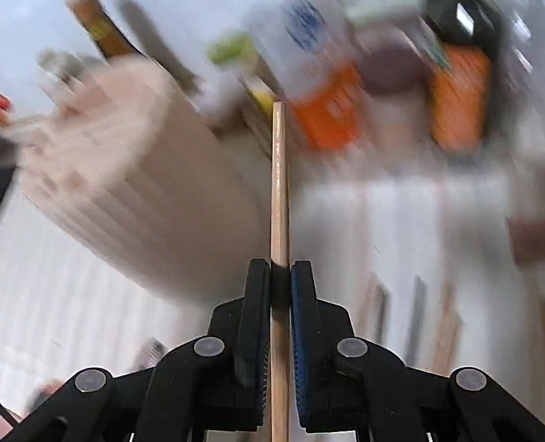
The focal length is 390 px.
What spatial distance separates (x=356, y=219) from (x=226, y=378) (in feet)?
1.05

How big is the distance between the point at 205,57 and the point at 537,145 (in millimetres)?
396

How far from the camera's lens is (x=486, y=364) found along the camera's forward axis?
27.7 cm

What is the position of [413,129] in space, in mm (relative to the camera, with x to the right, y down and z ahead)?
(132, -83, 336)

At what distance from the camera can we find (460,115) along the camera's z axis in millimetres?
295

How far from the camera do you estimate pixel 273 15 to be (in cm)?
27.6

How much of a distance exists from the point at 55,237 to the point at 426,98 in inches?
20.19

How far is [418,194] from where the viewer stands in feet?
1.21

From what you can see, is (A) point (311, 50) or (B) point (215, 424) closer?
(B) point (215, 424)

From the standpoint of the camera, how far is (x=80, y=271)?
461mm

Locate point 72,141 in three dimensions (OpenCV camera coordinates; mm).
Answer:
(-148, -54, 254)

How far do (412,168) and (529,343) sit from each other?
0.21m

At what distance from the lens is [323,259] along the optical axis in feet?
1.22

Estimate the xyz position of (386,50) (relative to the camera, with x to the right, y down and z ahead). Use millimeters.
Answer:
(100, -147, 303)

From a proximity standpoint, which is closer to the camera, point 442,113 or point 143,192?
point 143,192

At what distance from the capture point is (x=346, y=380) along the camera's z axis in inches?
2.83

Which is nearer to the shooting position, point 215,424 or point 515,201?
point 215,424

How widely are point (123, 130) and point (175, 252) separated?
0.346 ft

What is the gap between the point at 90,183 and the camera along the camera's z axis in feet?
0.74

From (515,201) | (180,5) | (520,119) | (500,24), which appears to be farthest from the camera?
(180,5)

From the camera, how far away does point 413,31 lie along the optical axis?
0.32m

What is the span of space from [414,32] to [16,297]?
2.039ft

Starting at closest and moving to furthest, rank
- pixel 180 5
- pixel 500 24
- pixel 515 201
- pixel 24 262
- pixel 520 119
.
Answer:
pixel 500 24 < pixel 520 119 < pixel 515 201 < pixel 180 5 < pixel 24 262
